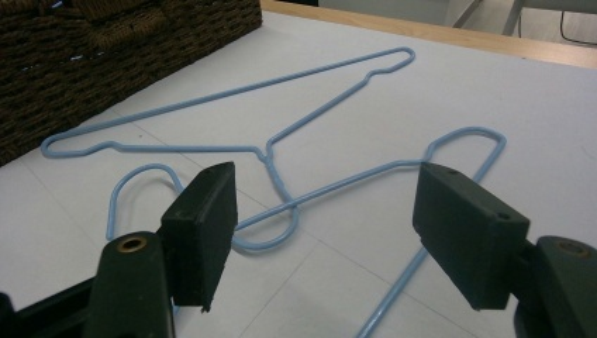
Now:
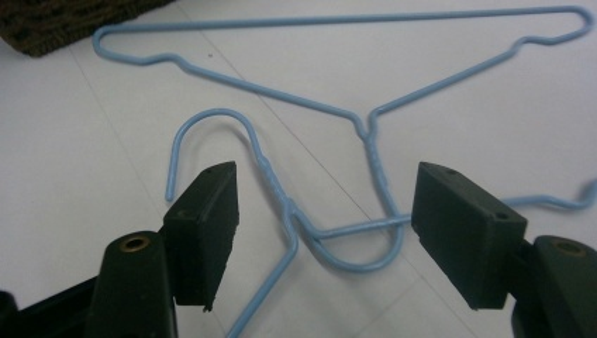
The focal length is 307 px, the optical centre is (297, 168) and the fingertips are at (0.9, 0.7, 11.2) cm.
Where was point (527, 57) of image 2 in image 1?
[376, 82]
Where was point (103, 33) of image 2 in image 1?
[50, 141]
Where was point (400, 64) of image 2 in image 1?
[285, 107]
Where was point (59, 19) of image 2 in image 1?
[11, 136]
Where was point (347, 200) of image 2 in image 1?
[255, 204]
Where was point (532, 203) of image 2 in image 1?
[390, 169]
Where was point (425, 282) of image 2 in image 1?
[324, 244]
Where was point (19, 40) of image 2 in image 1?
out of view
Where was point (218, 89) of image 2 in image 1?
[148, 157]
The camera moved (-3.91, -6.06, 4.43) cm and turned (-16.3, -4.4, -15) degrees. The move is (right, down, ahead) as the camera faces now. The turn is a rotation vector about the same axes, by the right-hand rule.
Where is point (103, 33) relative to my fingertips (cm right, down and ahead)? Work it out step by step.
Match in image 1: (50, 141)
Lens distortion: small
With the camera's turn undone = (50, 141) rotated by (16.3, 4.4, 15) degrees = (92, -11)
Parallax in y = -11 - 33 = -44 px
Pixels from centre = -11 - 168 = -179 px
Depth = (focal length · move down - pixels from centre · move ahead) / parallax = (307 · (-6.06) - (-179) · 4.43) / (-44) = (-1860.42 - (-792.97)) / (-44) = -1067.45 / (-44) = 24.3 cm
Right of the camera ≈ -15.6 cm
Down from the camera ≈ -10.8 cm
From the fingertips = (right, down, depth) - fingertips = (-15.6, -10.8, 24.3) - (0.9, 0.7, 11.2) = (-16.5, -11.5, 13.1) cm
Between the fingers? no
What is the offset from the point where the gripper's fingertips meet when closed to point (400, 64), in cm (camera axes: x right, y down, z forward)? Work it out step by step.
Match in image 1: (285, 107)
Lens distortion: small
With the camera's turn undone = (285, 107) rotated by (16.3, 4.4, 15) degrees = (339, 11)
Parallax in x = 339 - 400 = -61 px
Pixels from centre = 339 - 297 = 42 px
Depth = (focal length · move right - pixels from centre · move ahead) / parallax = (307 · (-3.91) - 42 · 4.43) / (-61) = (-1200.37 - 186.06) / (-61) = -1386.43 / (-61) = 22.7 cm
Right of the camera = (x - centre x) · depth / focal length = (400 - 297) · 22.7 / 307 = 7.6 cm
Down from the camera = (y - centre y) · depth / focal length = (64 - 168) · 22.7 / 307 = -7.7 cm
From the fingertips = (right, down, depth) - fingertips = (7.6, -7.7, 22.7) - (0.9, 0.7, 11.2) = (6.7, -8.4, 11.5) cm
Between the fingers? no
